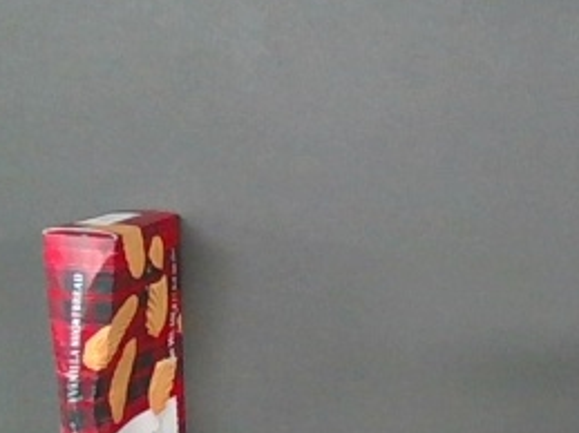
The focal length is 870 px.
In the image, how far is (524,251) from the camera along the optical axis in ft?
1.72

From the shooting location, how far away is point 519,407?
53.4cm

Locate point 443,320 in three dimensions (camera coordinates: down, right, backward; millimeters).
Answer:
(65, 96, -536)

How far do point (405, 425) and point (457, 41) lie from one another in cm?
24.0

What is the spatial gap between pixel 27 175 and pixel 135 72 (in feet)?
0.30

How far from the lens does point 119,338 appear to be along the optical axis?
1.633 feet

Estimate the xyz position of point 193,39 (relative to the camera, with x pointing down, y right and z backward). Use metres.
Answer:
(-0.101, -0.053, -0.540)

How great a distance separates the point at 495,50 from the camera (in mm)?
513

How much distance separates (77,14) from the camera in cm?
54.9

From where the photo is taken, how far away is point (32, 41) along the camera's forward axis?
21.82 inches

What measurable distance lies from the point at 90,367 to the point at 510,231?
25.4cm

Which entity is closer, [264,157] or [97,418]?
[97,418]

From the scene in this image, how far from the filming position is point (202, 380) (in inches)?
22.80

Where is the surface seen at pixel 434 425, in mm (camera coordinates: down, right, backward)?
(135, 93, -544)

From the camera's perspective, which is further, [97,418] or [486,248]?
[486,248]

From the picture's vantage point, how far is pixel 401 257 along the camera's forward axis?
536 mm

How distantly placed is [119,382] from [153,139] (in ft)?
0.48

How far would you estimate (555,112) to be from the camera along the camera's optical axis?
0.51 meters

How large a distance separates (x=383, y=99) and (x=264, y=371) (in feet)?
0.61

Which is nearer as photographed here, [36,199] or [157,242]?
[157,242]

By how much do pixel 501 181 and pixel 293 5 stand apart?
6.24 inches
